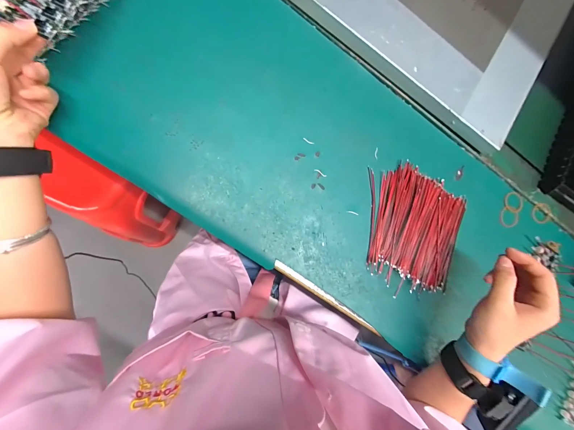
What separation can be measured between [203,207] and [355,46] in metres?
0.293

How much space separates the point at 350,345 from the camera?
0.967 ft

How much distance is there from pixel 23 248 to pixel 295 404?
0.903 ft

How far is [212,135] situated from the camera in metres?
0.333

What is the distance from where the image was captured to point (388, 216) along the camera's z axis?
1.189 feet

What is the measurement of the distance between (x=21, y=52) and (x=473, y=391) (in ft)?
1.890

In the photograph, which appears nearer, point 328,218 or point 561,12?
point 328,218

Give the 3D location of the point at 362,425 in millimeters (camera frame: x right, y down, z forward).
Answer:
(53, 149, 184)

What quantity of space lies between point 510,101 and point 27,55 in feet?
1.929

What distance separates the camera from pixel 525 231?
418 mm

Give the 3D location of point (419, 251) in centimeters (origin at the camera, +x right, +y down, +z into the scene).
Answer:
(18.2, 5.0, 35.9)

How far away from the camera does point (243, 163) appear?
0.332 meters

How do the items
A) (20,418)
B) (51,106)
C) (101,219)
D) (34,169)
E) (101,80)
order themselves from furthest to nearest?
1. (101,219)
2. (101,80)
3. (51,106)
4. (34,169)
5. (20,418)

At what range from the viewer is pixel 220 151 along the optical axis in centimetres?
33.0

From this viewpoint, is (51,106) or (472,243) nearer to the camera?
(51,106)

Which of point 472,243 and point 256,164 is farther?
point 472,243

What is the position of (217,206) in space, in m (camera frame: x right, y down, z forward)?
(-0.086, -0.011, 0.323)

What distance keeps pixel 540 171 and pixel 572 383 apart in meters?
0.342

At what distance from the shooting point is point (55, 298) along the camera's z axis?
0.267 meters

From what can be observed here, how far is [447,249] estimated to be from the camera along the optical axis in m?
0.376

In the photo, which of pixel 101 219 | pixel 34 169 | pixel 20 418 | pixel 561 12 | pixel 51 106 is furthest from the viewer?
pixel 101 219

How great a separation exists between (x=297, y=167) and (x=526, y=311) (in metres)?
0.298

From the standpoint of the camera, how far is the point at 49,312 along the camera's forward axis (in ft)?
0.860
